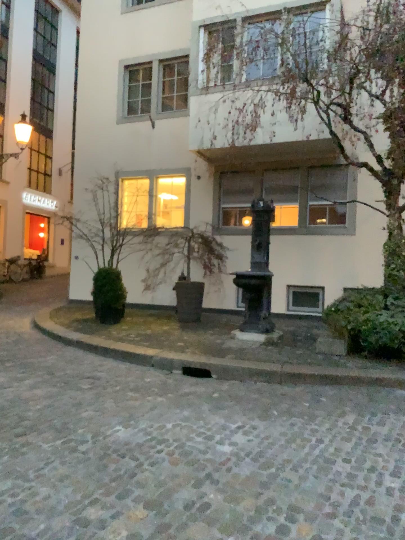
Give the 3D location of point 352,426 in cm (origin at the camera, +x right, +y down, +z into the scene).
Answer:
(120, 129, 361)

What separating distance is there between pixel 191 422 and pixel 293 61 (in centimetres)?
361

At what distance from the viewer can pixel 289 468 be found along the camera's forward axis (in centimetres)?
284

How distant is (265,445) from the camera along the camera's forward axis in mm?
3182

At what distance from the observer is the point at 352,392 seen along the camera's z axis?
15.2 ft

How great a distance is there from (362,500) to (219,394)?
2064 mm

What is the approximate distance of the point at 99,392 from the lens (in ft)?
14.0

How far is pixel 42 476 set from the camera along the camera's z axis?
2.63 m

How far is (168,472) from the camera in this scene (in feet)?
8.98

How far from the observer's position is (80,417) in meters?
3.59

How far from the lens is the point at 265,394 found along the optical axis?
449 cm

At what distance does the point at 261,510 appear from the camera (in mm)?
2361

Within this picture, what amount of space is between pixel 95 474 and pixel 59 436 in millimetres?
656

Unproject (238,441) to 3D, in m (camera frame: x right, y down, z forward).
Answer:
(0.26, 1.27, 3.25)

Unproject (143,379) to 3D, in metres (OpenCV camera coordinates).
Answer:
(-0.62, 1.24, 4.83)
